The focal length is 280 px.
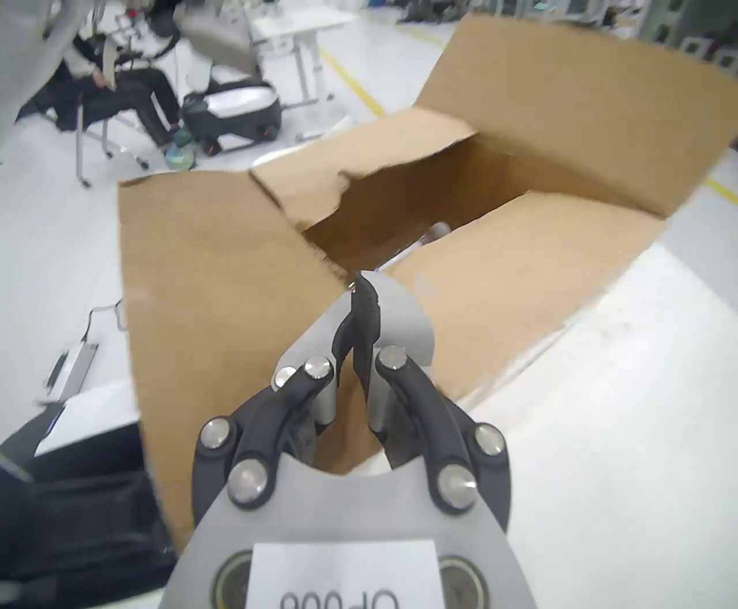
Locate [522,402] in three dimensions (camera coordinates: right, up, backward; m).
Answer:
(0.174, -0.110, -0.279)

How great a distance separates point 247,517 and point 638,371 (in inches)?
15.97

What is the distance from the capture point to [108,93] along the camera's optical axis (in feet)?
4.87

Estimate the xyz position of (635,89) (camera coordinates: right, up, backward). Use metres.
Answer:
(0.226, 0.168, -0.192)

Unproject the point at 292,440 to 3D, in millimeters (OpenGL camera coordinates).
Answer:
(-16, -37, -71)

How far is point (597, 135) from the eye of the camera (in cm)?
20.9

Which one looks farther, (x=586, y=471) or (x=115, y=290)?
(x=115, y=290)

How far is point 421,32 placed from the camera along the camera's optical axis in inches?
146.99

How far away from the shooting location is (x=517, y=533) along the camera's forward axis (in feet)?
0.72

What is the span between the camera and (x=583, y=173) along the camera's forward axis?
0.21 m

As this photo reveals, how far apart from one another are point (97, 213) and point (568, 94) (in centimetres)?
240.6

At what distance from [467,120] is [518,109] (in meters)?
0.06

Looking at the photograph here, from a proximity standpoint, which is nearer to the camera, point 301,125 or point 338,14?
point 338,14

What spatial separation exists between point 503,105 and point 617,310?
282 millimetres

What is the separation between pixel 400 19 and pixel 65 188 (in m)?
5.21

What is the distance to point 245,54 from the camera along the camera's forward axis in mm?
134

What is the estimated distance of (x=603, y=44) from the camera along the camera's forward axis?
0.687 ft

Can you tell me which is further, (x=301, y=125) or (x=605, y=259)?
(x=301, y=125)

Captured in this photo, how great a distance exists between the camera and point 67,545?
0.45 meters

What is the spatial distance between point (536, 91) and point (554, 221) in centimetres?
14.9

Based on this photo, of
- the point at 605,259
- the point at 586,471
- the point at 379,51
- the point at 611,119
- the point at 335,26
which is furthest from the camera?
the point at 379,51

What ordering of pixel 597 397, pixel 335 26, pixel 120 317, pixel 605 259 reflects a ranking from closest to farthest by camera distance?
pixel 605 259, pixel 597 397, pixel 120 317, pixel 335 26

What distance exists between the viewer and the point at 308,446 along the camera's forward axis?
8.2 centimetres
